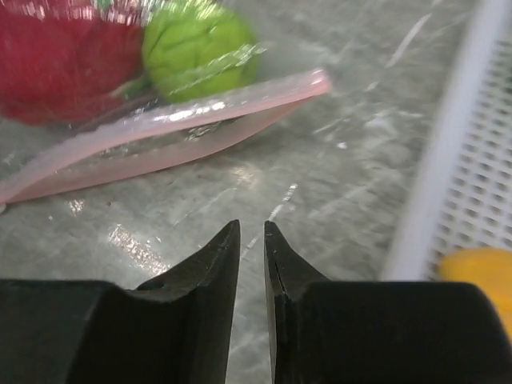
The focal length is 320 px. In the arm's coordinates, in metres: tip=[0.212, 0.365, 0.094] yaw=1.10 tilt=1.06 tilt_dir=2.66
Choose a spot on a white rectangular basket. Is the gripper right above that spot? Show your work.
White rectangular basket: at (459, 204)
Where the gripper would land: (254, 236)
Gap right in the image ≈ 0.154 m
Gap up in the image ≈ 0.024 m
Image right, in the arm's axes = (cos(yaw), sin(yaw)) = (cos(1.10), sin(1.10)) = (0.454, 0.891)
Image up, in the arm's axes = (-sin(yaw), cos(yaw)) = (-0.891, 0.454)
Move = gap right × image right + gap up × image up = 0.154 × (0.454, 0.891) + 0.024 × (-0.891, 0.454) = (0.049, 0.148) m
New position = tip + move = (0.212, 0.365) + (0.049, 0.148) = (0.261, 0.513) m
Distance to move = √(0.049² + 0.148²) = 0.156 m
Lined up (within 0.02 m)? 0.156 ≥ 0.02, so no
